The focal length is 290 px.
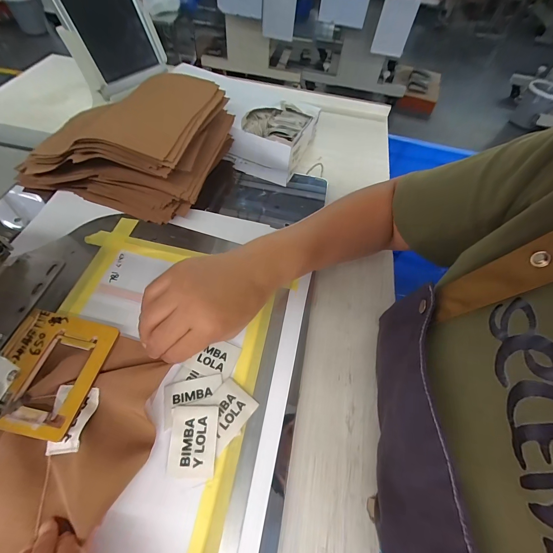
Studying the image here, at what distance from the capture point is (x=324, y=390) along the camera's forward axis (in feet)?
1.056

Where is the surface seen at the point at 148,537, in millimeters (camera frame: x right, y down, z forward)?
(-102, 209, 228)

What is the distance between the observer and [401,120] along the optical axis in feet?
7.363

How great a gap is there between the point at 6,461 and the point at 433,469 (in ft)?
1.080

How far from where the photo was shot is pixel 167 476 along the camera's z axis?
0.812 ft

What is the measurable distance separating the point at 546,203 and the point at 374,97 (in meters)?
2.558

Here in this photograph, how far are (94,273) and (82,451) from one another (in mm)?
200

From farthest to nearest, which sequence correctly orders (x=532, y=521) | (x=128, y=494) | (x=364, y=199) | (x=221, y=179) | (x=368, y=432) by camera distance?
(x=221, y=179) > (x=364, y=199) > (x=368, y=432) > (x=128, y=494) > (x=532, y=521)

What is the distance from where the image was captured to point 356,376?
1.083ft

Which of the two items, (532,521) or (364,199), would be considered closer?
(532,521)

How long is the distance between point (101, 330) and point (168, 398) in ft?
0.327

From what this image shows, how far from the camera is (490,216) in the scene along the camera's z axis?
0.791ft

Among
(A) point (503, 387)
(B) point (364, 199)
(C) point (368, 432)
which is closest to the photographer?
(A) point (503, 387)

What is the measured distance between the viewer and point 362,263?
41.0 centimetres

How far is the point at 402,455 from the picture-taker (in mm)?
198

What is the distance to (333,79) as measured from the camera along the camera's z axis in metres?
2.361

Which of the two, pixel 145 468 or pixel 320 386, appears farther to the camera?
pixel 320 386

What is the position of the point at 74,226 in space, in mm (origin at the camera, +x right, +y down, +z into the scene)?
(-274, -68, 389)

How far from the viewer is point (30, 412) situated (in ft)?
0.828

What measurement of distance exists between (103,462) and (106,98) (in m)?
0.585

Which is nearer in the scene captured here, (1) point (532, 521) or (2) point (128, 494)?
(1) point (532, 521)

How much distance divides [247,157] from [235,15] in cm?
219.2

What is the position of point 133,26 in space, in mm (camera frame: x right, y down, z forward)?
(-269, -471, 537)
